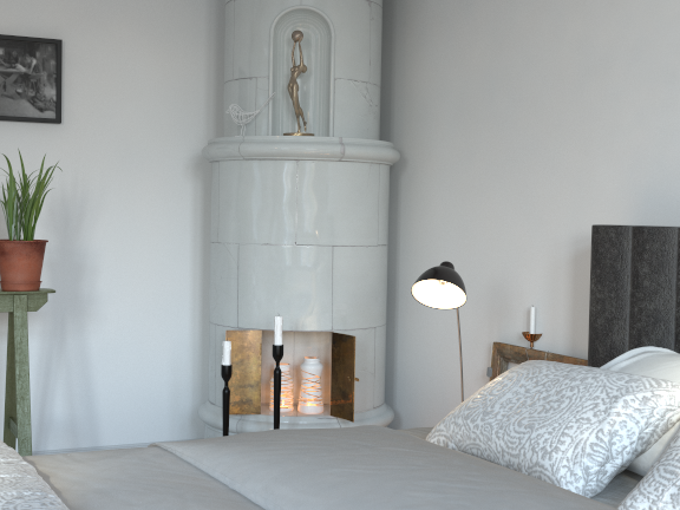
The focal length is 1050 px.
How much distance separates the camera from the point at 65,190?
13.7 feet

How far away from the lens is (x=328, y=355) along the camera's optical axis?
13.4ft

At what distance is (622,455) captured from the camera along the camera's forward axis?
79.7 inches

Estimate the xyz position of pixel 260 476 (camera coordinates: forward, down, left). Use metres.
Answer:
(1.90, 0.40, 0.15)

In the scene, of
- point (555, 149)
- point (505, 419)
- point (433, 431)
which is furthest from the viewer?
point (555, 149)

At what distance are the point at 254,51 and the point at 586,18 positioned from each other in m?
1.26

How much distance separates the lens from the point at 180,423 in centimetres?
444

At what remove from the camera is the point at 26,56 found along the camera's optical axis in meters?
4.07

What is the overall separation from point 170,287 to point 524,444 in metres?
2.56

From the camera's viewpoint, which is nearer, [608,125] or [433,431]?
[433,431]

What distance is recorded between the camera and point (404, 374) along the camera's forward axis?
4269 millimetres

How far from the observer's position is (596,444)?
201cm

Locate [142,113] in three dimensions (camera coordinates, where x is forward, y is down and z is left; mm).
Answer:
(4311, -583, 818)

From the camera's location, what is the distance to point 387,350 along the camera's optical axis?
4.39 meters

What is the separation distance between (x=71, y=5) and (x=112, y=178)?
707 millimetres

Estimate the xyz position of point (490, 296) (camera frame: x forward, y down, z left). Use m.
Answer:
(3.73, 0.15, -0.53)

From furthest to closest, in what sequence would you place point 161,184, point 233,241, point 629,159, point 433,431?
point 161,184 > point 233,241 > point 629,159 > point 433,431

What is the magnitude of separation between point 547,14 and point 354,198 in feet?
3.14

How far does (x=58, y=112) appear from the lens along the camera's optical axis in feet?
13.5

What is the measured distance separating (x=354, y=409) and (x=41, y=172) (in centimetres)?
144

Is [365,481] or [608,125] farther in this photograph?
[608,125]

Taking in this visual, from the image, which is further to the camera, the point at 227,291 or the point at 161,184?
the point at 161,184

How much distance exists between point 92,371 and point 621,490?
8.83 ft
